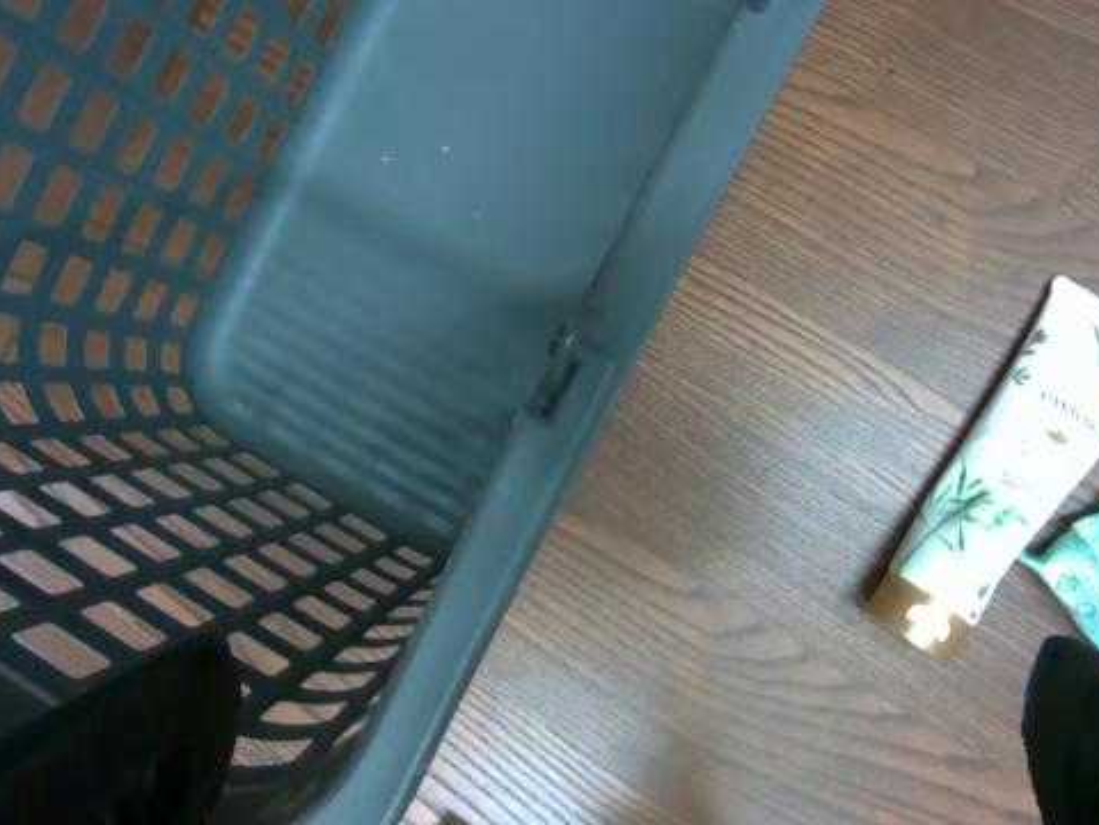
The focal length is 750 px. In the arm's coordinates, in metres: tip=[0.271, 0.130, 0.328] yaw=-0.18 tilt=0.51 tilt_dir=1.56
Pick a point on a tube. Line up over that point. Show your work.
Tube: pixel (1093, 365)
Where the gripper would land: (675, 502)
Offset right in the picture ≈ 0.221 m
Offset up in the picture ≈ 0.077 m
Picture right, in the arm's axes = (cos(yaw), sin(yaw)) = (cos(-0.18), sin(-0.18)) = (0.984, -0.179)
Picture up, in the arm's axes = (-sin(yaw), cos(yaw)) = (0.179, 0.984)
Move = offset right × picture right + offset up × picture up = 0.221 × (0.984, -0.179) + 0.077 × (0.179, 0.984) = (0.231, 0.036) m
New position = tip + move = (0.271, 0.130) + (0.231, 0.036) = (0.502, 0.166) m
Distance to move = √(0.231² + 0.036²) = 0.234 m
Lined up before the move (within 0.02 m)? 0.234 ≥ 0.02, so no
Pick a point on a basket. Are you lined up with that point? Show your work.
Basket: pixel (294, 228)
Where the gripper would land: (675, 502)
Offset right in the picture ≈ -0.239 m
Offset up in the picture ≈ 0.167 m
Picture right, in the arm's axes = (cos(yaw), sin(yaw)) = (cos(-0.18), sin(-0.18)) = (0.984, -0.179)
Picture up, in the arm's axes = (-sin(yaw), cos(yaw)) = (0.179, 0.984)
Move = offset right × picture right + offset up × picture up = -0.239 × (0.984, -0.179) + 0.167 × (0.179, 0.984) = (-0.205, 0.207) m
New position = tip + move = (0.271, 0.130) + (-0.205, 0.207) = (0.066, 0.337) m
Distance to move = √((-0.205)² + 0.207²) = 0.291 m
Lined up (within 0.02 m)? 0.291 ≥ 0.02, so no
